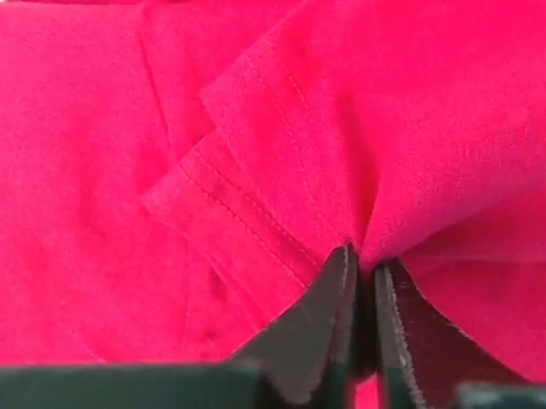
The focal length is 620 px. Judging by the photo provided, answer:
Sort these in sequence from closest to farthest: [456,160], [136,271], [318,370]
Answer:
[318,370] → [456,160] → [136,271]

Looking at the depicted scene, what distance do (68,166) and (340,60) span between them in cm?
8.3

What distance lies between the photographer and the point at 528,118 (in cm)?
11.8

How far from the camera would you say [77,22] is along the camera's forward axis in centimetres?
17.4

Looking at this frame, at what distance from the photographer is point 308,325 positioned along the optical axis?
96 millimetres

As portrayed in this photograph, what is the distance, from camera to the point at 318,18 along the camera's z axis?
0.462ft

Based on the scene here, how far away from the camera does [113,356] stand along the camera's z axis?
0.191 meters

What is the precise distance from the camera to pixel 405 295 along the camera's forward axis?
0.356 ft

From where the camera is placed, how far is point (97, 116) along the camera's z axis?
0.174m

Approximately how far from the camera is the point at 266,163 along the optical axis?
15.1cm

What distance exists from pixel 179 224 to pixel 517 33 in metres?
0.097

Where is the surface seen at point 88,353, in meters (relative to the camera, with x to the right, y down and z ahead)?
(-0.053, 0.044, 0.192)

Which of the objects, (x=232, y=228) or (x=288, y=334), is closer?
(x=288, y=334)

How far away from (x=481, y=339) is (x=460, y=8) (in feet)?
0.267

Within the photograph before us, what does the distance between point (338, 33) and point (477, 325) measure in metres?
0.080

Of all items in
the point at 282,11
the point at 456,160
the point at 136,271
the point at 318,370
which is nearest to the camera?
the point at 318,370

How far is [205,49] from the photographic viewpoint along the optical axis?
16.1cm

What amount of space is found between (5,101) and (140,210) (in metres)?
0.049

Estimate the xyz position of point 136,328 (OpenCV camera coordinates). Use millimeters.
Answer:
(-38, 36, 186)

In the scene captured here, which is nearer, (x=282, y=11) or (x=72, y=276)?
(x=282, y=11)

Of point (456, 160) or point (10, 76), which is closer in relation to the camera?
point (456, 160)

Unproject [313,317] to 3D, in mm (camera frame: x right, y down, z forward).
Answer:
(7, 18, 100)

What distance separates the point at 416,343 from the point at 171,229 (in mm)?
102
